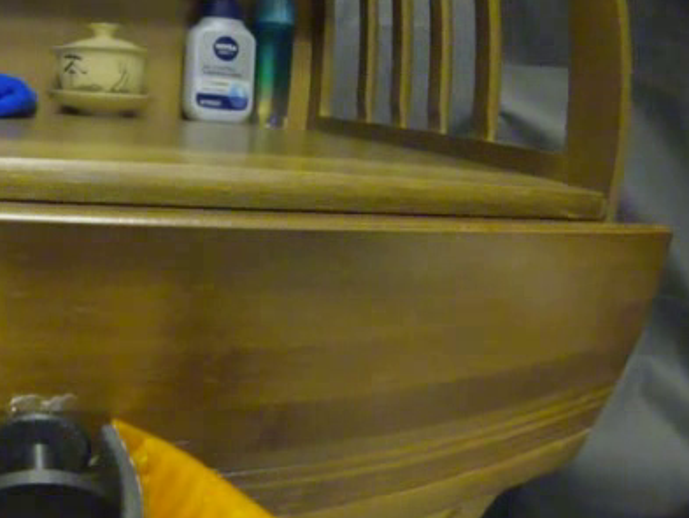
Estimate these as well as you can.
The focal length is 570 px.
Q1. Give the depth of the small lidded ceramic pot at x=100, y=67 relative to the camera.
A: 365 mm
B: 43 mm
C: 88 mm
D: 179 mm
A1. A

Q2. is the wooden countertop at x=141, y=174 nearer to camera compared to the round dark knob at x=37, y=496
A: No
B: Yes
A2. A

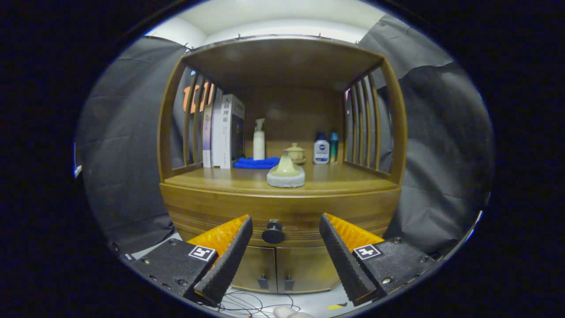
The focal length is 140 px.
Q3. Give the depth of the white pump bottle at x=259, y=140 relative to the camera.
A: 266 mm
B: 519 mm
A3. B

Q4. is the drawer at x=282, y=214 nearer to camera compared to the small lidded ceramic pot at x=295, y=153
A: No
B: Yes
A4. B

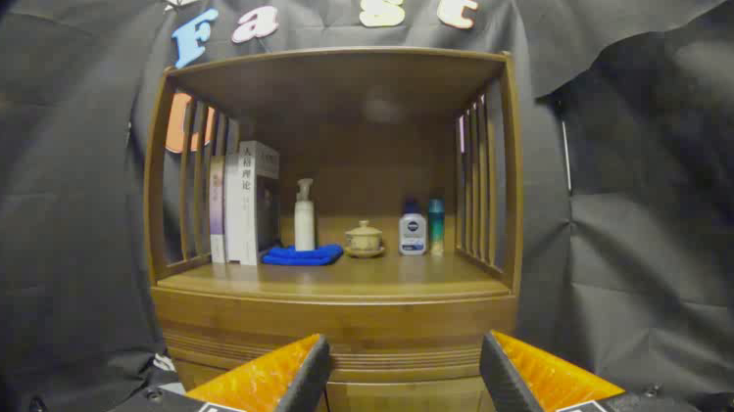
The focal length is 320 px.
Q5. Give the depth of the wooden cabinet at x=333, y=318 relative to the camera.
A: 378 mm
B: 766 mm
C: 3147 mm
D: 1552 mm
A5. A

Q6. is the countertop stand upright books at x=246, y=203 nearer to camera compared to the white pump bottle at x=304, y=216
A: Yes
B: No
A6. A

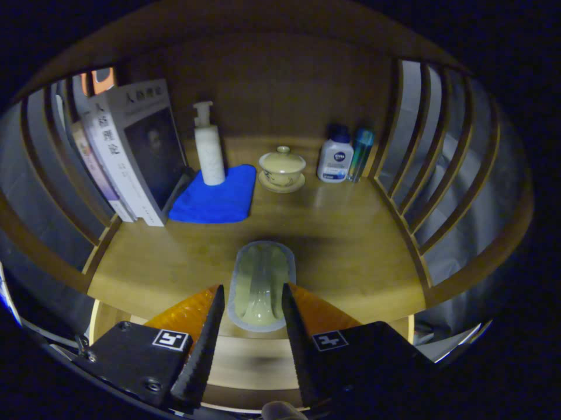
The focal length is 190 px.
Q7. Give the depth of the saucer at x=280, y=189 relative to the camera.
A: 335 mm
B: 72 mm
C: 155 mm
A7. A

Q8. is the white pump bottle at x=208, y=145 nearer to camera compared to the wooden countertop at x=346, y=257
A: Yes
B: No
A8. B

